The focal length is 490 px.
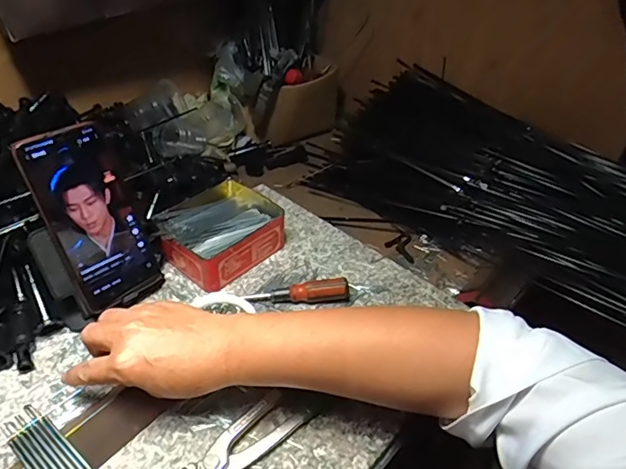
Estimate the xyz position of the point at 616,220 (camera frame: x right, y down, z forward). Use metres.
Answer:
(0.360, -0.016, 0.572)

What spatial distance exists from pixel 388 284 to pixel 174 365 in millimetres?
268

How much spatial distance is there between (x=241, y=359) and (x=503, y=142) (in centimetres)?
48.2

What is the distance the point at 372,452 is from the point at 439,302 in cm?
19.4

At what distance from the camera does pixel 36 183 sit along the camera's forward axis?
0.429 metres

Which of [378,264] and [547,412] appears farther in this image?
[378,264]

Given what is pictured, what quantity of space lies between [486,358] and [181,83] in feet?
2.417

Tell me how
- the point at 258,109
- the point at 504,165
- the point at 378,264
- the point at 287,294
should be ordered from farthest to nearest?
the point at 258,109 → the point at 504,165 → the point at 378,264 → the point at 287,294

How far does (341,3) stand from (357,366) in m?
0.702

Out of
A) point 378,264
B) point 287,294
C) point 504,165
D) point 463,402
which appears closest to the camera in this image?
point 463,402

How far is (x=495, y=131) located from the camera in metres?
0.671

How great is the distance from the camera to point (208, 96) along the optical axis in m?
0.847

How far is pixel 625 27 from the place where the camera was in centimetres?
56.7

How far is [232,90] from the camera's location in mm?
763

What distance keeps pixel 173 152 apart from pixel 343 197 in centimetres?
25.5

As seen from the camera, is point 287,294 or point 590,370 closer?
point 590,370

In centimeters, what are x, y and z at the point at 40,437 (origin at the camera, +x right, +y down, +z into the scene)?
(-19.7, 14.7, 35.9)

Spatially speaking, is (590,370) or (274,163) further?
(274,163)

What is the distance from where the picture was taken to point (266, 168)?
775 millimetres

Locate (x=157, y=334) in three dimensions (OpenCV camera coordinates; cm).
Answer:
(-11.7, 7.5, 37.1)

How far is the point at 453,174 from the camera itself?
26.53 inches

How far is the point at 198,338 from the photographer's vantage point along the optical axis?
1.220 ft

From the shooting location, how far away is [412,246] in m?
0.648
